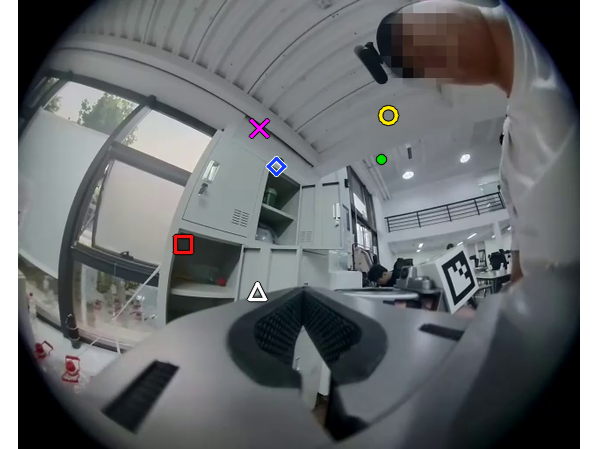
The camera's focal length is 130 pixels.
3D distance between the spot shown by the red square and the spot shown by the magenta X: 1.382 meters
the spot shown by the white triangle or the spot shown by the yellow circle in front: the spot shown by the white triangle
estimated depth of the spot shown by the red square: 0.604 meters
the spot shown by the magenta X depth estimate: 1.265 meters
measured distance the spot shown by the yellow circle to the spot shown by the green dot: 3.735 meters
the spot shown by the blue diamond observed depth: 0.721 meters
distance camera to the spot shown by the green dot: 4.032 meters
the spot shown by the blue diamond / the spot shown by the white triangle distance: 0.646 meters
